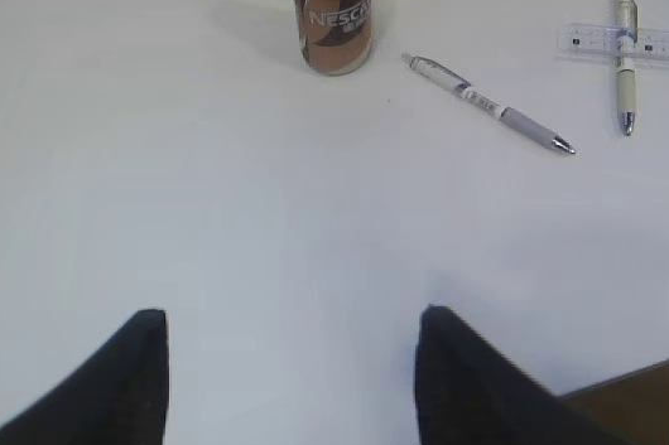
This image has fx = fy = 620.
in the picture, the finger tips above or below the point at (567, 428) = above
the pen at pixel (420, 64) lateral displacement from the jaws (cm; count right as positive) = 10.6
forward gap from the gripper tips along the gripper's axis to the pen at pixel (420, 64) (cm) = 38.8
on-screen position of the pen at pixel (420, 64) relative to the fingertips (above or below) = above
